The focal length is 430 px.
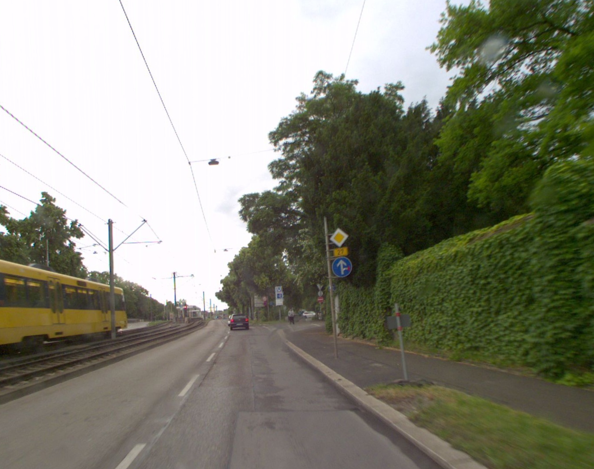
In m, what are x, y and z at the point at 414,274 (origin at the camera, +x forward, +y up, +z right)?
(13.48, -1.26, 3.46)

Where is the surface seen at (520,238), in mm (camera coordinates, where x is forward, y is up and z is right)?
(8897, -156, 4195)

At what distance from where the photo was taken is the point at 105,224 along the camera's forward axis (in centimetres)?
2587

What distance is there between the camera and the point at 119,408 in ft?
21.6

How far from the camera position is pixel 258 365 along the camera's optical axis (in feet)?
41.3

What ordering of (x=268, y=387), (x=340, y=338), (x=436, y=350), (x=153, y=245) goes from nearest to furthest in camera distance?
(x=268, y=387)
(x=436, y=350)
(x=340, y=338)
(x=153, y=245)

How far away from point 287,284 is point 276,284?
1.35 meters

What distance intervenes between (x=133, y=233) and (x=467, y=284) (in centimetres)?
2075

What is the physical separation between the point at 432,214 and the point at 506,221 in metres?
7.73

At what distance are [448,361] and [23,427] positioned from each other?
353 inches

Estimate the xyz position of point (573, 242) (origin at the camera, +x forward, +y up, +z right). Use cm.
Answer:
(765, -19, 439)

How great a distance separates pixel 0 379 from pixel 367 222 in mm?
13433

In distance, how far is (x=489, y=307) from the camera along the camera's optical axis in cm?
983

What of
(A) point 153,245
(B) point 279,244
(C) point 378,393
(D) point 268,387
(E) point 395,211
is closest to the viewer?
(C) point 378,393

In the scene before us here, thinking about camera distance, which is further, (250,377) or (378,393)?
(250,377)

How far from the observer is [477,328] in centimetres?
1010

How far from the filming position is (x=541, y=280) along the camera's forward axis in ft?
25.7

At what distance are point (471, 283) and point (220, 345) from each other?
13.2m

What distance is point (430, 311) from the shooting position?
40.9 feet

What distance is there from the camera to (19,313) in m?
14.5

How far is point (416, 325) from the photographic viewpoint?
13.4 meters

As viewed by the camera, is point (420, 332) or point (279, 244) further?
point (279, 244)

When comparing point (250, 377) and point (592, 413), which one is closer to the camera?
point (592, 413)
